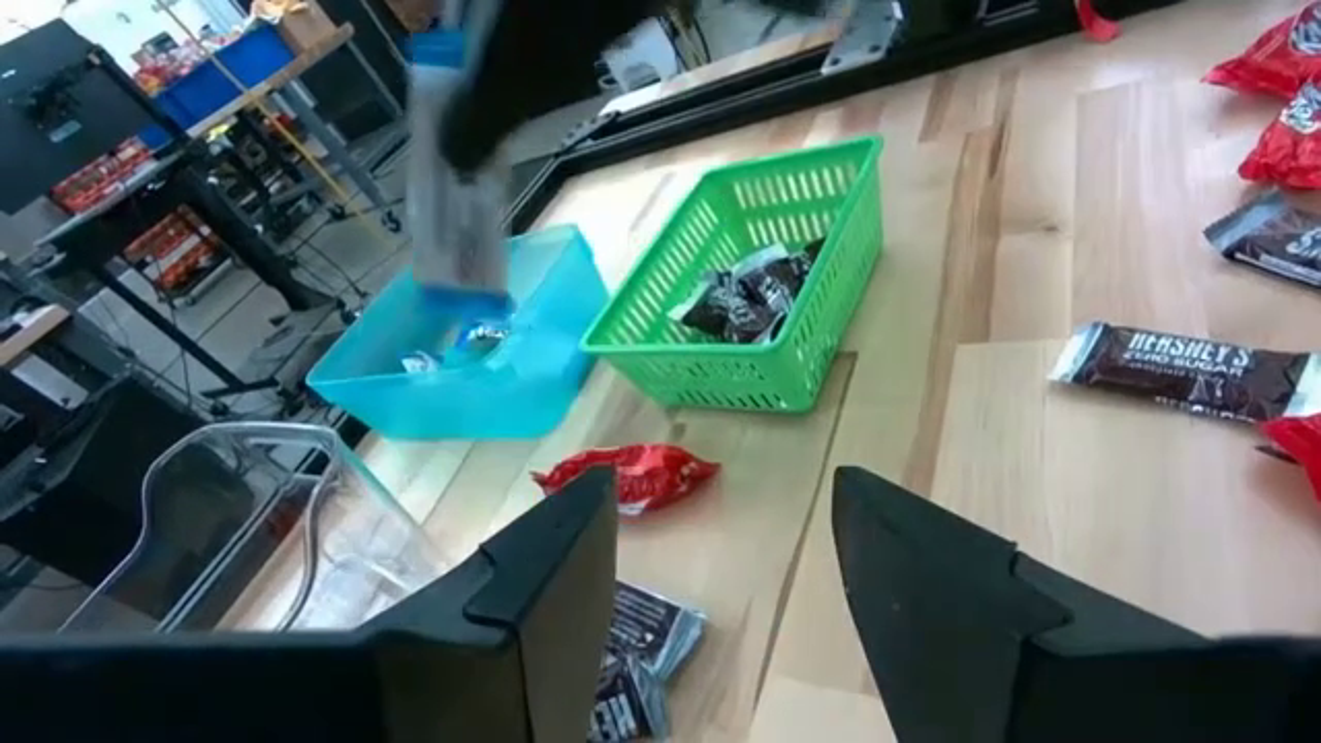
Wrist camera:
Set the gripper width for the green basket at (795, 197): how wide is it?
Width-wise, the green basket at (795, 197) comes in at 165 mm.
